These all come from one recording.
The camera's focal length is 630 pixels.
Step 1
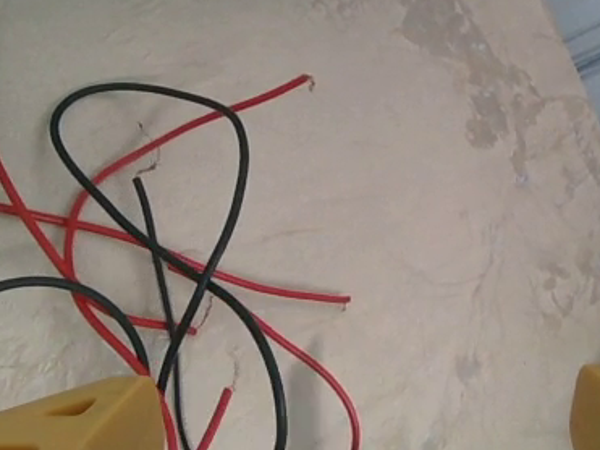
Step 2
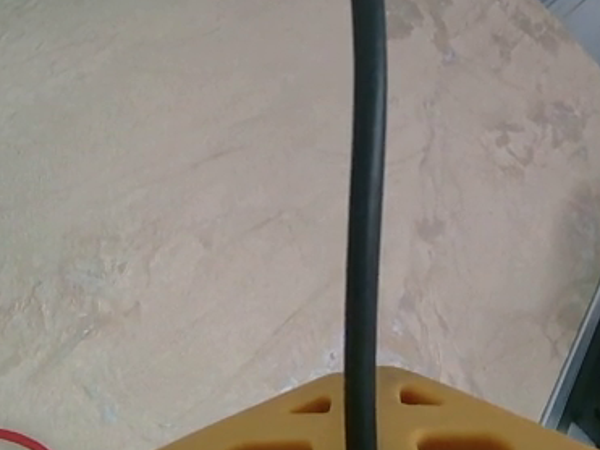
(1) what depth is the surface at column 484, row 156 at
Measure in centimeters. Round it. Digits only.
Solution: 44
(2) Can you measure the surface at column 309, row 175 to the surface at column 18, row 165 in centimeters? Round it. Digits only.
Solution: 15
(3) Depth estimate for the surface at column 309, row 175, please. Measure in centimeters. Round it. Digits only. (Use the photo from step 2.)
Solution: 36
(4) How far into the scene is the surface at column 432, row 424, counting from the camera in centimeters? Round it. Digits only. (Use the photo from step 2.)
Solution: 7
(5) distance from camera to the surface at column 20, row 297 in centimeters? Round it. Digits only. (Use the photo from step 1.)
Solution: 23
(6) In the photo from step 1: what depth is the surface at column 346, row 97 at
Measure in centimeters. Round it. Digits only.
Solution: 35
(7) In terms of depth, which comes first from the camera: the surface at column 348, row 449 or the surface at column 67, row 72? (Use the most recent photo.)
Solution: surface at column 348, row 449
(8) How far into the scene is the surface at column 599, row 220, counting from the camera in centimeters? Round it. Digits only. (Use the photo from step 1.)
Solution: 51
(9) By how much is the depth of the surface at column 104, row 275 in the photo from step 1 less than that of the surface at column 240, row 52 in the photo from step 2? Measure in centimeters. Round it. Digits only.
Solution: 13
